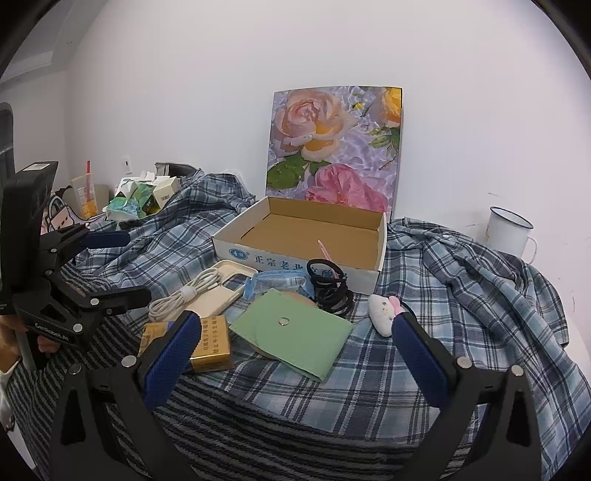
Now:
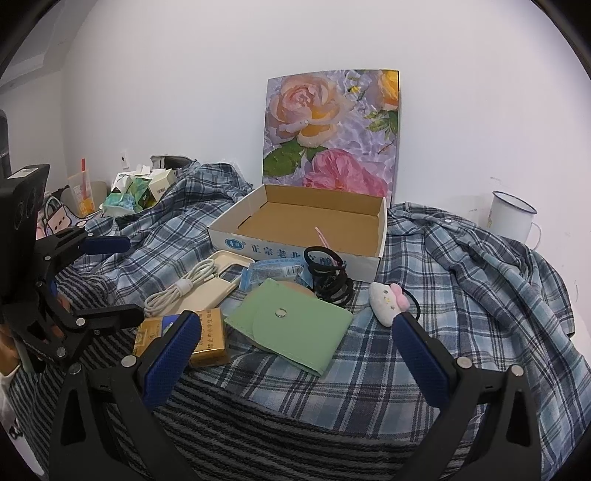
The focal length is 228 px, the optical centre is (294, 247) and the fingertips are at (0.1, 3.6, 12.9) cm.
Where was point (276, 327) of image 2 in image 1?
[279, 335]
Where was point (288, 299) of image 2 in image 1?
[291, 309]
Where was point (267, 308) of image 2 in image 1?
[270, 316]
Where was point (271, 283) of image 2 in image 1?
[274, 293]
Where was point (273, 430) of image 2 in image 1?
[274, 433]
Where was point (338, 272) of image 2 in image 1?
[339, 284]
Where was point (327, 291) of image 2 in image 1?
[328, 302]
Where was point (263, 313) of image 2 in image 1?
[266, 322]
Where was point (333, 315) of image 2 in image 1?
[334, 324]
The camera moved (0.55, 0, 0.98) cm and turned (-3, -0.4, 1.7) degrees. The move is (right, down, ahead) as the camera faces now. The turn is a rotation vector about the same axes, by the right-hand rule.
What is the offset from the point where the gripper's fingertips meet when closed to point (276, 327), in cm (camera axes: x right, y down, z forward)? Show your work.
Same point in image 1: (279, 335)
Lens distortion: small
With the camera's turn undone = (279, 335) rotated by (3, 0.4, -1.7) degrees = (283, 322)
Parallax in x = 283 − 276 = 7 px, too small to triangulate
Estimated depth ≈ 18.0 cm
Right of the camera ≈ -1.5 cm
Down from the camera ≈ 6.6 cm
Offset = (right, down, depth) − fingertips = (-1.5, 6.6, 18.0) − (0.1, 3.6, 12.9) = (-1.6, 3.0, 5.1) cm
Between the fingers? no
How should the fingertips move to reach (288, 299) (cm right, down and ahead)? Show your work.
Same point in image 1: (291, 309)
Lens distortion: small
With the camera's turn undone = (291, 309) rotated by (3, 0.4, -1.7) degrees = (294, 296)
Parallax in x = 294 − 288 = 6 px, too small to triangulate
Estimated depth ≈ 20.6 cm
Right of the camera = (x − centre x) × depth / focal length = (288 − 294) × 20.6 / 228 = -0.5 cm
Down from the camera = (y − centre y) × depth / focal length = (299 − 247) × 20.6 / 228 = 4.7 cm
Offset = (right, down, depth) − fingertips = (-0.5, 4.7, 20.6) − (0.1, 3.6, 12.9) = (-0.6, 1.1, 7.7) cm
Between the fingers? no
